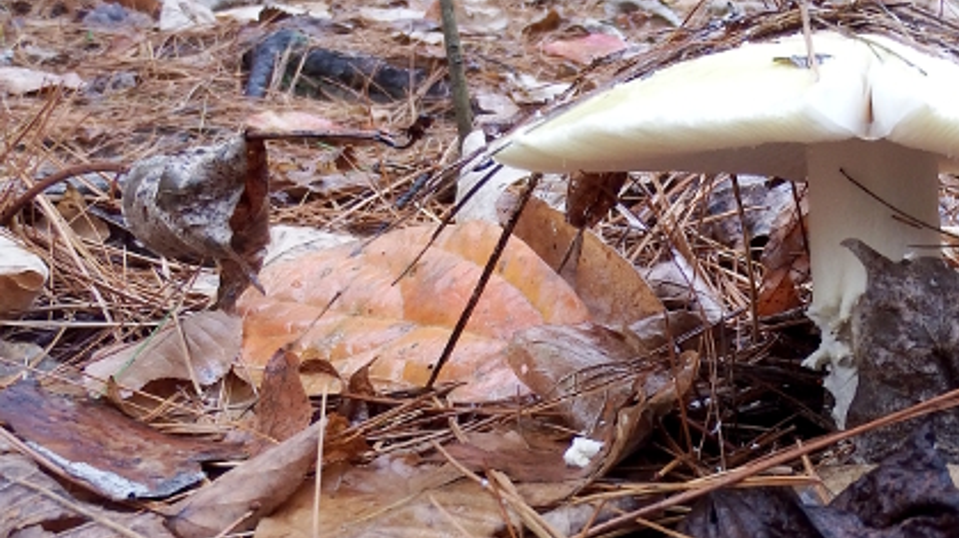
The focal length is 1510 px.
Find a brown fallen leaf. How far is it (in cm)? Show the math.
Location: (408, 310)
Edges: (243, 314), (582, 305)
Size in pixels = sqrt((582 - 243)^2 + (314 - 305)^2) = 339 px
Actual size ≈ 6.2 cm
Distance from the camera = focal length * actual size / size in pixels = 1510 * 6.2 / 339 = 27.6 cm
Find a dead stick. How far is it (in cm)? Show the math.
Location: (484, 280)
Edges: (426, 390), (536, 172)
Size in pixels = sqrt((536 - 426)^2 + (390 - 172)^2) = 244 px
Actual size ≈ 3.9 cm
Distance from the camera = focal length * actual size / size in pixels = 1510 * 3.9 / 244 = 24.1 cm
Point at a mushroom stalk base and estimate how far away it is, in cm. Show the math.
Location: (873, 218)
Edges: (836, 424), (884, 143)
Size in pixels = sqrt((884 - 836)^2 + (424 - 143)^2) = 285 px
Actual size ≈ 4.3 cm
Distance from the camera = focal length * actual size / size in pixels = 1510 * 4.3 / 285 = 22.8 cm
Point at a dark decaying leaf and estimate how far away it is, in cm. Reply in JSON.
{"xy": [941, 358], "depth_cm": 21.6}
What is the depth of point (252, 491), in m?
0.20
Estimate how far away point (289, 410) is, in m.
0.23
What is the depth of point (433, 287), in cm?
27.4
